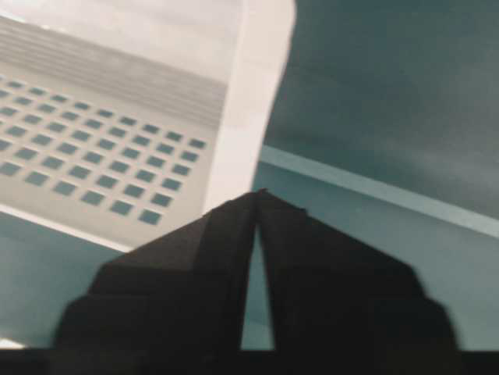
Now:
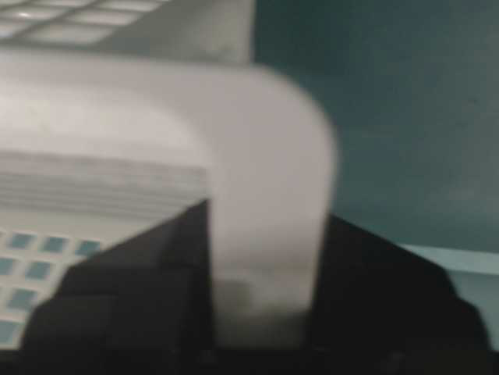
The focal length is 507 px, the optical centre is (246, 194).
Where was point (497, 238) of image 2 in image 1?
[408, 178]
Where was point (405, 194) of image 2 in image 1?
[351, 133]
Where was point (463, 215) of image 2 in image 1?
[388, 156]
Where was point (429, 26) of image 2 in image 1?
[384, 17]
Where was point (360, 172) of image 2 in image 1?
[325, 110]
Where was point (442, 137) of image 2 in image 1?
[382, 95]
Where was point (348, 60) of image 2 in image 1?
[330, 28]
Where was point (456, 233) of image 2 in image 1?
[381, 170]
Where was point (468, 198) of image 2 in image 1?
[393, 144]
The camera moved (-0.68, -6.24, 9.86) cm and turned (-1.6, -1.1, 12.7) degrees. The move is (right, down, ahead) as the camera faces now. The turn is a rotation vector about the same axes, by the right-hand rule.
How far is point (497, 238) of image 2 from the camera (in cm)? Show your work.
Same point in image 1: (408, 178)
Lens distortion: small
Corrected for the turn = (408, 178) rotated by (1.6, 1.1, -12.7) degrees = (410, 127)
Parallax in y = 127 - 238 = -111 px
Pixels from centre = 127 - 194 = -67 px
Depth = (focal length * move down - pixels from centre * move ahead) / parallax = (507 * (-6.24) - (-67) * 9.86) / (-111) = (-3163.68 - (-660.62)) / (-111) = -2503.06 / (-111) = 22.6 cm
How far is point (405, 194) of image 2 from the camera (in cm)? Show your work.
Same point in image 1: (351, 133)
Lens distortion: small
Corrected for the turn = (351, 133) rotated by (1.6, 1.1, -12.7) degrees = (344, 96)
Parallax in y = 96 - 194 = -98 px
Pixels from centre = 96 - 194 = -98 px
Depth = (focal length * move down - pixels from centre * move ahead) / parallax = (507 * (-6.24) - (-98) * 9.86) / (-98) = (-3163.68 - (-966.28)) / (-98) = -2197.4 / (-98) = 22.4 cm
